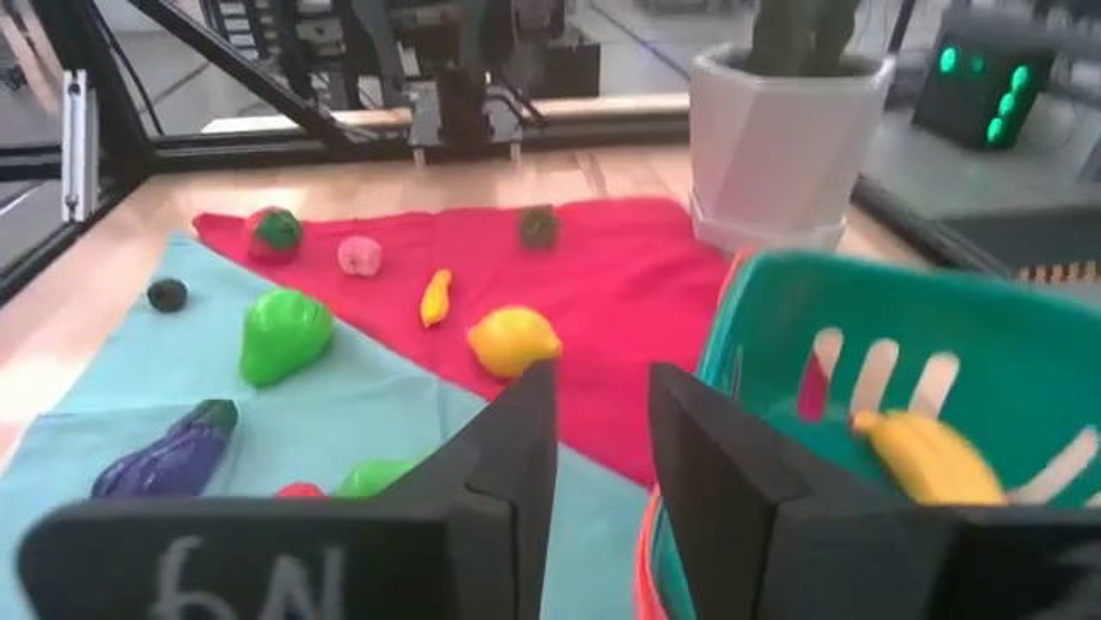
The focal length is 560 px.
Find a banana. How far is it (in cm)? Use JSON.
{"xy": [934, 462], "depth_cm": 24.9}
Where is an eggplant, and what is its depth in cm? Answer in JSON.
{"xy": [166, 471], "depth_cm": 25.4}
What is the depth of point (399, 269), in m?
0.44
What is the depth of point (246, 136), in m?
0.65
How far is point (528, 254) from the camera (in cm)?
45.8
